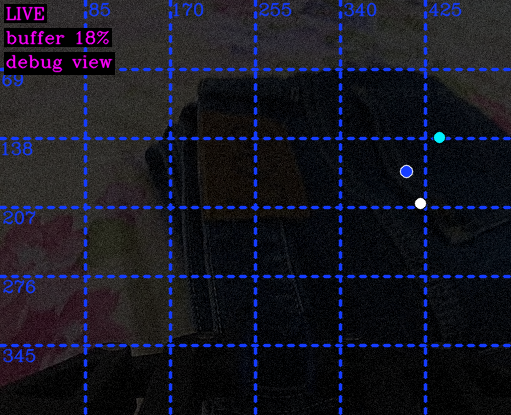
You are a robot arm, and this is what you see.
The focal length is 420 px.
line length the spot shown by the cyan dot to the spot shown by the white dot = 7.2 cm
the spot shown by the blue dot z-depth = 23.5 cm
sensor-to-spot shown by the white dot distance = 21.6 cm
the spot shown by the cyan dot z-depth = 26.0 cm
